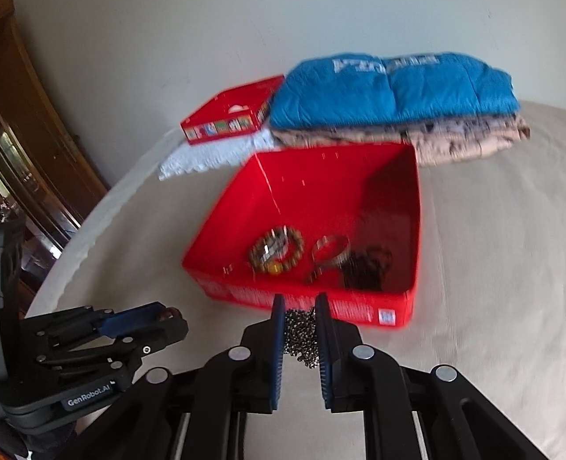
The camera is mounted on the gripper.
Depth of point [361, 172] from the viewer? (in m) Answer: Looks like 0.385 m.
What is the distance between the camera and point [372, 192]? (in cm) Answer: Point [372, 192] sits about 37.1 cm away.
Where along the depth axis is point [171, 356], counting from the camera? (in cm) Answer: Around 28.3 cm.
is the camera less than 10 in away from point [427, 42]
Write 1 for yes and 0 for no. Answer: 0
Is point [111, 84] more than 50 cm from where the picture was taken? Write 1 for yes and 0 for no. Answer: 1
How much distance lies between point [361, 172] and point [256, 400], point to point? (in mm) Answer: approx 371 mm
